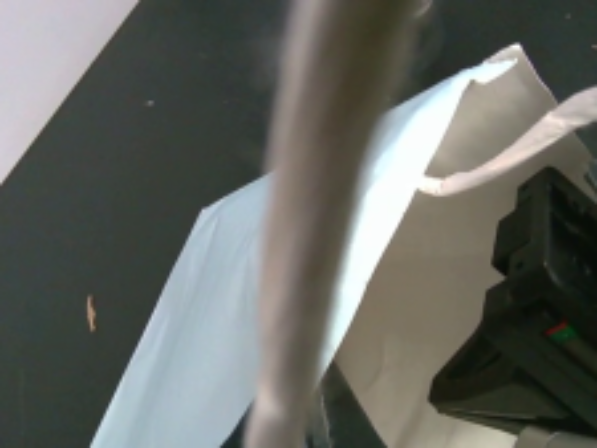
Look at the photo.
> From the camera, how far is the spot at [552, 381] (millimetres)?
about 123 mm
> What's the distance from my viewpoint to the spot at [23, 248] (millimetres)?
about 493 mm
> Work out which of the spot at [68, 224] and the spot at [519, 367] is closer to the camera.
the spot at [519, 367]
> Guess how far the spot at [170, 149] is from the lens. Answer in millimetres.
about 510 mm
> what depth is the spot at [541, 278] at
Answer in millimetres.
about 110 mm
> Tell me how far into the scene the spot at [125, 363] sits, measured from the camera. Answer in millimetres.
about 390 mm
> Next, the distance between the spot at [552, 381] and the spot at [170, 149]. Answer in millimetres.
about 471 mm
